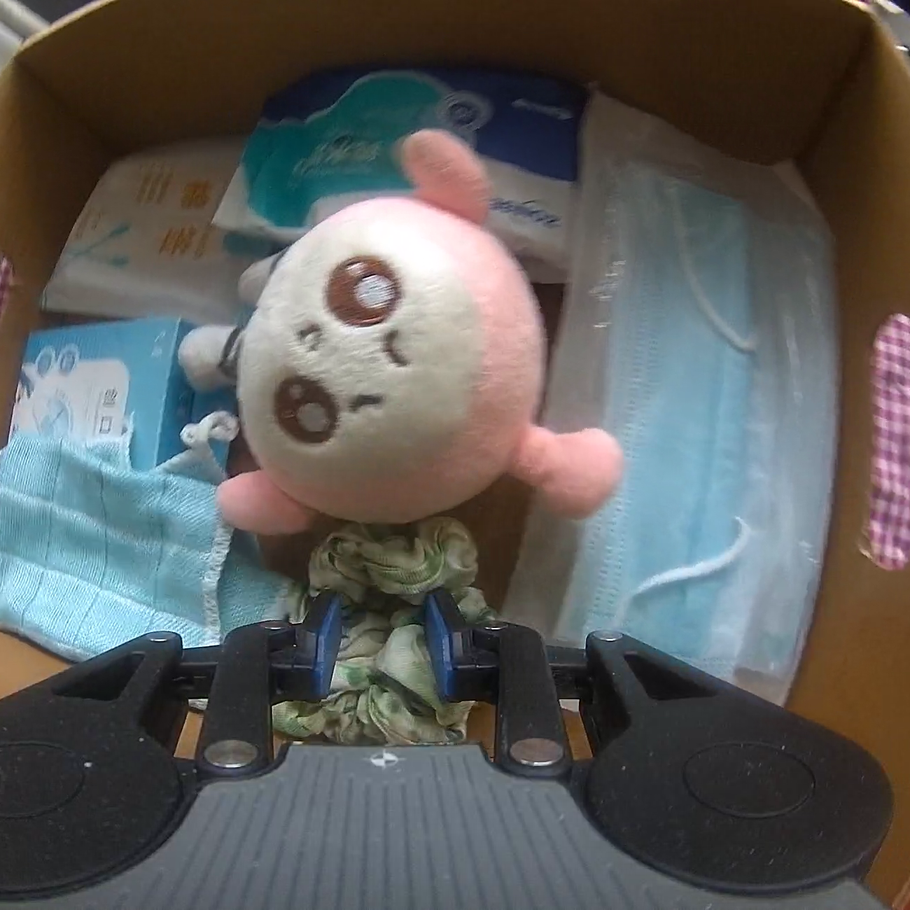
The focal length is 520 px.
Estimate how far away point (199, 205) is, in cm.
20.4
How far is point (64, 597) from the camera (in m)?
0.177
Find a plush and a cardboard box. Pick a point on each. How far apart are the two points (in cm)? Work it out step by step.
Plush: at (390, 348), depth ≈ 11.9 cm
Cardboard box: at (149, 71), depth ≈ 16.1 cm
Difference across the image ≈ 18.4 cm
Depth difference = 16.1 - 11.9 = 4.2 cm
Straight-line distance = √(difference across the image² + depth difference²) = √(18.4² + 4.2²) = 18.9 cm
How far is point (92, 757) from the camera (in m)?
0.053
